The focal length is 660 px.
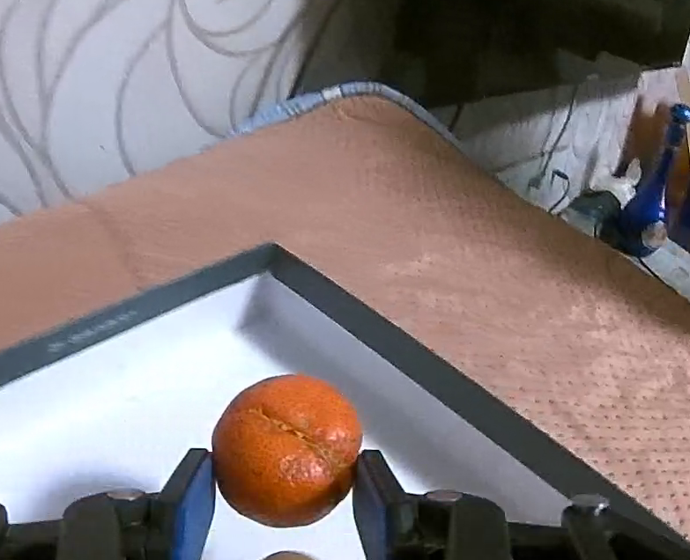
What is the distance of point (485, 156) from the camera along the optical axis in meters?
0.935

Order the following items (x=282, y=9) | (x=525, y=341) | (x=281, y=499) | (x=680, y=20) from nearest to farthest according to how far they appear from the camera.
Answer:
(x=281, y=499) → (x=525, y=341) → (x=282, y=9) → (x=680, y=20)

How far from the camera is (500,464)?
23.2cm

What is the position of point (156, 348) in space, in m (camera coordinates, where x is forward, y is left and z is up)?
(0.266, 0.078, -0.028)

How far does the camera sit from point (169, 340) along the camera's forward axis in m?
0.270

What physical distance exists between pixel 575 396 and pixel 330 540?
5.77 inches

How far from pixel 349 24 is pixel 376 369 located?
1.285ft

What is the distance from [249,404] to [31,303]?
0.663ft

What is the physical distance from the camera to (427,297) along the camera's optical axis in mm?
349

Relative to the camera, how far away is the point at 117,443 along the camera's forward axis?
23.6 centimetres

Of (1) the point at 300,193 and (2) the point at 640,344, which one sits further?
(1) the point at 300,193

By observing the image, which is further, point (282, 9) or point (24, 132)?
point (282, 9)

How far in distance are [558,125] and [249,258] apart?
0.907 meters

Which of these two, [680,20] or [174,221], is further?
[680,20]

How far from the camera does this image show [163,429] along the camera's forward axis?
246 millimetres

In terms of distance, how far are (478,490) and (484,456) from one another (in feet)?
0.050

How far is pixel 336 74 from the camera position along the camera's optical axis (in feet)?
1.961

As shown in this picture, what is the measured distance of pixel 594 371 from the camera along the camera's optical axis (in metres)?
0.317

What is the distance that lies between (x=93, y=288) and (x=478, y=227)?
0.241 meters

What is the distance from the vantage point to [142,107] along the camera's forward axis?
0.516 metres

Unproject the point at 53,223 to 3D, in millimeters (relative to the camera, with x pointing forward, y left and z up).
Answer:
(360, 170, 35)

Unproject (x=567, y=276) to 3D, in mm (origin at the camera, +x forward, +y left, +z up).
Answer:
(390, -137, 3)

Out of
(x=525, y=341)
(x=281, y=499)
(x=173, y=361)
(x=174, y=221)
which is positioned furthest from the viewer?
(x=174, y=221)
